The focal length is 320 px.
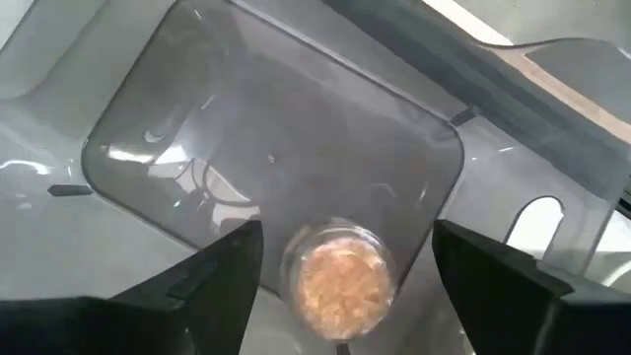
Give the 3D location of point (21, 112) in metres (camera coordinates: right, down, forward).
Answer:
(-0.158, -0.035, 0.166)

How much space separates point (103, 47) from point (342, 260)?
0.556ft

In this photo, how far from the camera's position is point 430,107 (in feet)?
0.567

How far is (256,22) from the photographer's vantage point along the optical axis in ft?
0.573

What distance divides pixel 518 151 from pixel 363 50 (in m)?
0.100

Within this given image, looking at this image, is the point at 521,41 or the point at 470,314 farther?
the point at 521,41

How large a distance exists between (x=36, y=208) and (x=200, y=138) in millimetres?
90

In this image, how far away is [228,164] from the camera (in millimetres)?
168

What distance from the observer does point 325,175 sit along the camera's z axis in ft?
0.556

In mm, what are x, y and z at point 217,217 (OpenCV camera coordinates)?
(-54, 20, 166)

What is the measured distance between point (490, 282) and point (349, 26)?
14.9 centimetres

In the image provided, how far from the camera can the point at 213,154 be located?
0.168 meters

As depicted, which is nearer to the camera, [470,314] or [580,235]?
[470,314]

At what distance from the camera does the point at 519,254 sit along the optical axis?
0.077 m

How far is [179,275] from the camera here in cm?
6.7

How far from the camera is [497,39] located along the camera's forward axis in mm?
175

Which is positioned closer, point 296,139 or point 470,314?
point 470,314

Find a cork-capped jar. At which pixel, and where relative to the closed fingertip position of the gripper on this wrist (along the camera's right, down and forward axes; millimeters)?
[338, 281], offset (-5, 14, -8)
